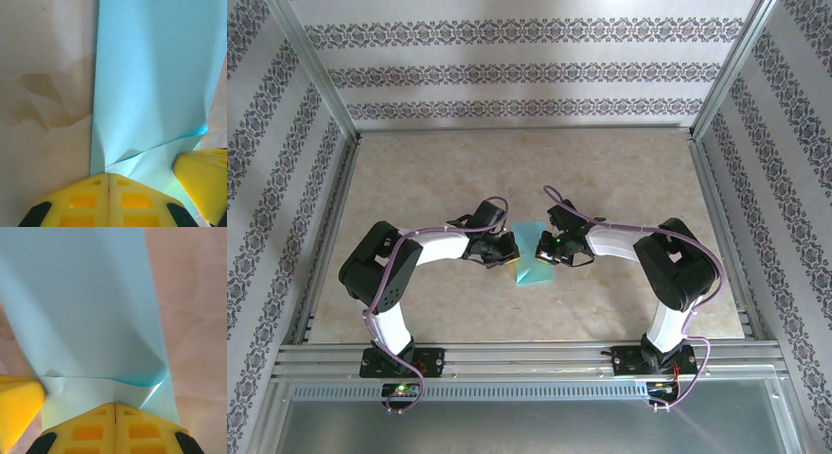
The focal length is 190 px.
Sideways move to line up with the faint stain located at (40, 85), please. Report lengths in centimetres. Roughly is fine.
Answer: 2 centimetres to the left.
